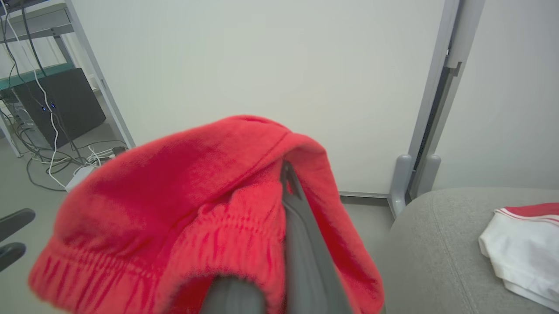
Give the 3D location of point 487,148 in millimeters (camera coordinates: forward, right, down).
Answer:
(567, 582, -22)

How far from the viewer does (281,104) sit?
62.0 cm

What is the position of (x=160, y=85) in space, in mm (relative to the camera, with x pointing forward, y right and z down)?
(662, -365, -222)

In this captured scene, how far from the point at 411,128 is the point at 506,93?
0.724 feet

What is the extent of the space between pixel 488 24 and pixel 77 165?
6.015 feet

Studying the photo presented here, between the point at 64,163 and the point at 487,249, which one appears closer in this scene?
the point at 487,249

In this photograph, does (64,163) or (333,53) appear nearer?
(333,53)

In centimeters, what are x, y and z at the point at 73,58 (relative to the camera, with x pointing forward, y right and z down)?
(163.2, -164.0, -78.6)

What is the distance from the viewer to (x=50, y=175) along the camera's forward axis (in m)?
1.16

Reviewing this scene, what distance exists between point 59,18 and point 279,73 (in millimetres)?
875

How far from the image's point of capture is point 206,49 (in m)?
0.57

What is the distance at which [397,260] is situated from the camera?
1.228 ft

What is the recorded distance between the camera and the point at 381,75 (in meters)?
0.53

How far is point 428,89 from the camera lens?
521mm

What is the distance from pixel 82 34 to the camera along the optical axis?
24.28 inches

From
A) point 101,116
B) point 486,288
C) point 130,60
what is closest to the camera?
point 486,288

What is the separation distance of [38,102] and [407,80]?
1.96 meters

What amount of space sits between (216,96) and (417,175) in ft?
2.21

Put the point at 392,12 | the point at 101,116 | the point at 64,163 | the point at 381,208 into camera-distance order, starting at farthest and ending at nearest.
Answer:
the point at 101,116 > the point at 64,163 > the point at 381,208 > the point at 392,12

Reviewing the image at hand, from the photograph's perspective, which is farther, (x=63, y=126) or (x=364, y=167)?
(x=63, y=126)

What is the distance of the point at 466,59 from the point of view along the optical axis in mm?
468

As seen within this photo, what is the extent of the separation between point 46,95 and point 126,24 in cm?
128.4

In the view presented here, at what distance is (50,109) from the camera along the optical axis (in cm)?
131.9
